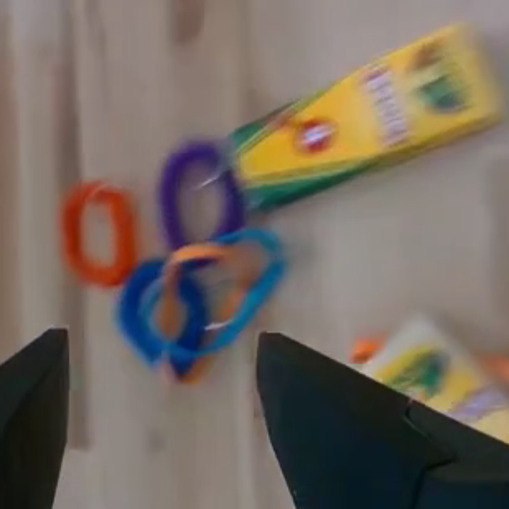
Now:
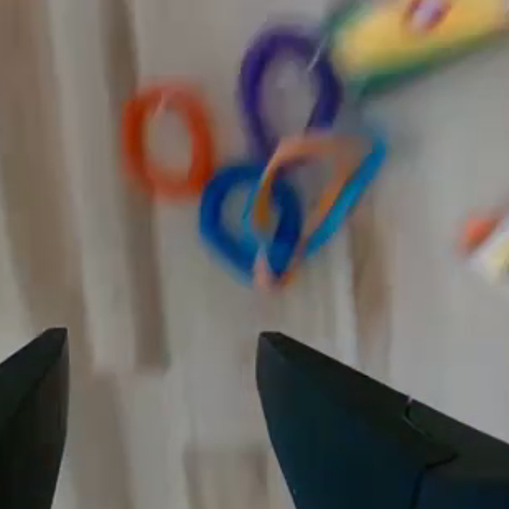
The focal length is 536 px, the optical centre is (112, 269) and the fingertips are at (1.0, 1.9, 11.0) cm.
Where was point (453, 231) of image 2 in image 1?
[345, 347]
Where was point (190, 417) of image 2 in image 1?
[103, 500]
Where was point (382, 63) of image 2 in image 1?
[275, 181]
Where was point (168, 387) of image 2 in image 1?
[89, 466]
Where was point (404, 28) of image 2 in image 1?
[294, 152]
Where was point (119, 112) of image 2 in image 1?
[62, 205]
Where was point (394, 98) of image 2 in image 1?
[294, 213]
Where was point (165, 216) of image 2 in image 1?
[93, 303]
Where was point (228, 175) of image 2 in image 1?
[147, 270]
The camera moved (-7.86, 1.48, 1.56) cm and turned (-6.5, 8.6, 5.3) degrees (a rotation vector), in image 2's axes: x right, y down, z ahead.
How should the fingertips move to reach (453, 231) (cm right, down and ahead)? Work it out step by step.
Match in image 1: (345, 347)
Lens distortion: small
With the camera's turn undone = (345, 347) rotated by (6.5, -8.6, -5.3) degrees = (256, 266)
Shift in x = 256 − 453 = -197 px
Pixels from centre = 256 − 112 = 144 px
Depth = (focal length × move right − pixels from centre × move ahead) / shift = (536 × (-7.86) − 144 × 1.56) / (-197) = (-4212.96 − 224.64) / (-197) = -4437.6 / (-197) = 22.5 cm
Right of the camera ≈ 14.5 cm
Down from the camera ≈ -1.6 cm
Offset = (right, down, depth) − fingertips = (14.5, -1.6, 22.5) − (1.0, 1.9, 11.0) = (13.5, -3.5, 11.5) cm
Between the fingers? no
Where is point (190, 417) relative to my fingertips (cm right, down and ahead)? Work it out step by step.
Match in image 1: (103, 500)
Lens distortion: small
With the camera's turn undone = (103, 500) rotated by (6.5, -8.6, -5.3) degrees = (42, 437)
Shift in x = 42 − 190 = -148 px
Pixels from centre = 42 − 112 = -70 px
Depth = (focal length × move right − pixels from centre × move ahead) / shift = (536 × (-7.86) − (-70) × 1.56) / (-148) = (-4212.96 − (-109.2)) / (-148) = -4103.76 / (-148) = 27.7 cm
Right of the camera = (x − centre x) × depth / focal length = (190 − 112) × 27.7 / 536 = 4.0 cm
Down from the camera = (y − centre y) × depth / focal length = (417 − 269) × 27.7 / 536 = 7.6 cm
Offset = (right, down, depth) − fingertips = (4.0, 7.6, 27.7) − (1.0, 1.9, 11.0) = (3.0, 5.7, 16.7) cm
Between the fingers? no
